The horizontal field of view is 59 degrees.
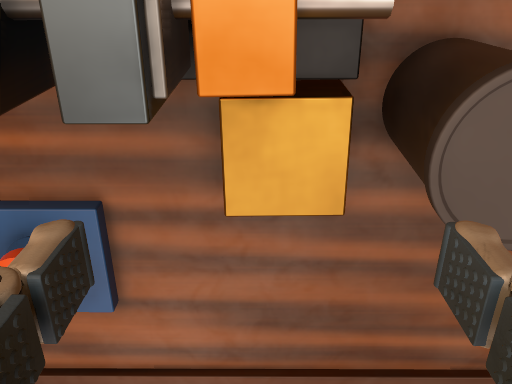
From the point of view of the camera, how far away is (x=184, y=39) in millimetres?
274

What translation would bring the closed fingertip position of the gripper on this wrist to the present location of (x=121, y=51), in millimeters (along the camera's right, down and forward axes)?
(-63, -82, 67)

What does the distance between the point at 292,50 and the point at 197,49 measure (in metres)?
0.046

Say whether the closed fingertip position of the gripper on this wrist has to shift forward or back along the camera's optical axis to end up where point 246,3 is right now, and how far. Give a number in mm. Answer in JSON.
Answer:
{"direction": "forward", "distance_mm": 71}

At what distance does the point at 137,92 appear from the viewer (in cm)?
21.3

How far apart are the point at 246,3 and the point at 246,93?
4.2cm

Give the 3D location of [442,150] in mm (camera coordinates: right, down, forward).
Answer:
(97, -22, 235)

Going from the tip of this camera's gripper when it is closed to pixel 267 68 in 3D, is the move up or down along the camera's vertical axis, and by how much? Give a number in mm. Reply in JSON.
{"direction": "up", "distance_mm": 79}

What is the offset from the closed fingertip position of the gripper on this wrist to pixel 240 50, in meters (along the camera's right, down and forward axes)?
(-0.010, -0.086, 0.080)

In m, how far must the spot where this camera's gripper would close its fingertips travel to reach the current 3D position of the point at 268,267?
0.290

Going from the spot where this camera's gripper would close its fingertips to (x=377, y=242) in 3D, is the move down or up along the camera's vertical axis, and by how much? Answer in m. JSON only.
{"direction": "down", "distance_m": 0.028}

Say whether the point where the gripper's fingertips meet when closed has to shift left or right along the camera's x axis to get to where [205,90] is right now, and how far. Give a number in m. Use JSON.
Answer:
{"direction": "left", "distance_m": 0.028}

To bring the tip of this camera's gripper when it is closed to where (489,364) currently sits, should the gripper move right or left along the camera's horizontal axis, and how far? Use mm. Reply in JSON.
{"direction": "right", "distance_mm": 54}

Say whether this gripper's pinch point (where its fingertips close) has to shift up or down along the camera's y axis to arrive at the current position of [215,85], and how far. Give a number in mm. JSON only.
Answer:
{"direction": "up", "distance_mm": 71}

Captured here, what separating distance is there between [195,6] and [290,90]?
0.196ft

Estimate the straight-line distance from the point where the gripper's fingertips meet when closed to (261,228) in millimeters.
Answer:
267

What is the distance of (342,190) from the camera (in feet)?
1.077

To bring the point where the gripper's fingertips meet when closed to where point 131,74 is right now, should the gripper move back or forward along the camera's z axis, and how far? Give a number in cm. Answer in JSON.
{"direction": "forward", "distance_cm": 7.1}

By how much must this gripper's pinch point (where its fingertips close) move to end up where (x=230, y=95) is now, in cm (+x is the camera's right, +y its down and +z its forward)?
(-1.5, -6.7, 9.0)

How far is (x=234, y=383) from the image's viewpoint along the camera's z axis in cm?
47.2
